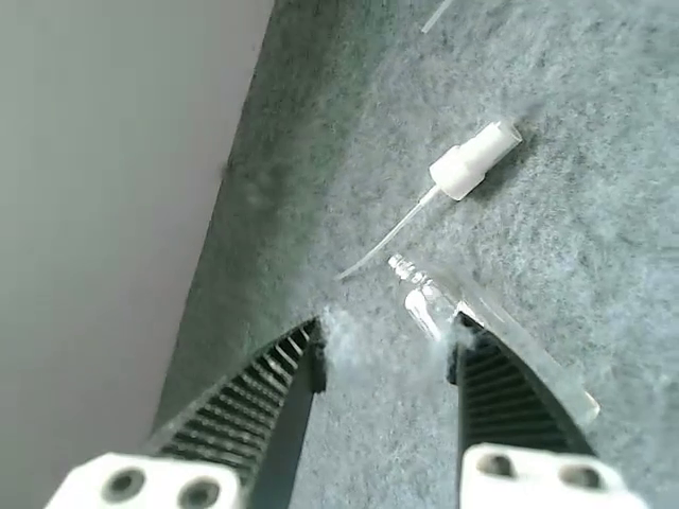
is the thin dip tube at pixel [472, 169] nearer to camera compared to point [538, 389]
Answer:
no
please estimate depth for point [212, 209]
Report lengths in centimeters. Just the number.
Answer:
48.9
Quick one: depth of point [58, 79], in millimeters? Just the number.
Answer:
365
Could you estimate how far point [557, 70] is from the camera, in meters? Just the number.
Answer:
0.217
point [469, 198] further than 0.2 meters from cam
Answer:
yes
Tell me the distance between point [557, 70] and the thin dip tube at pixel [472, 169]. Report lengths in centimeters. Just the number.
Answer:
5.6
